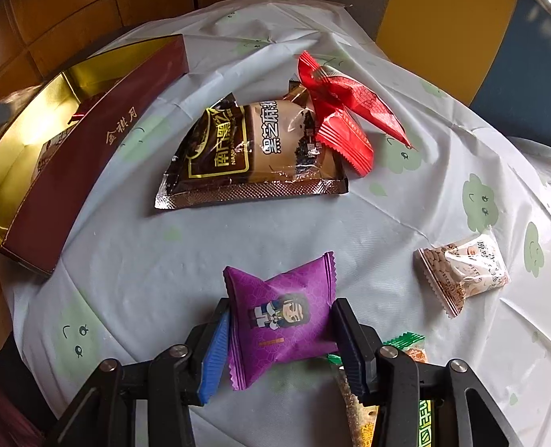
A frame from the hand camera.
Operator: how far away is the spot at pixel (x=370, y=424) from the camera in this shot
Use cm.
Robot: 8 cm
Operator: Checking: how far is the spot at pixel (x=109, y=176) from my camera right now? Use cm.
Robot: 17 cm
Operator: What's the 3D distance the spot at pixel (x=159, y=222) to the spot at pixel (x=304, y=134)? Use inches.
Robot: 4 in
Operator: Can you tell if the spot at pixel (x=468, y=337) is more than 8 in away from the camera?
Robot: no
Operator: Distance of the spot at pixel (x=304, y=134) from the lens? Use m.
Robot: 0.14 m
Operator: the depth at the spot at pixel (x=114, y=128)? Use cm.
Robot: 16 cm
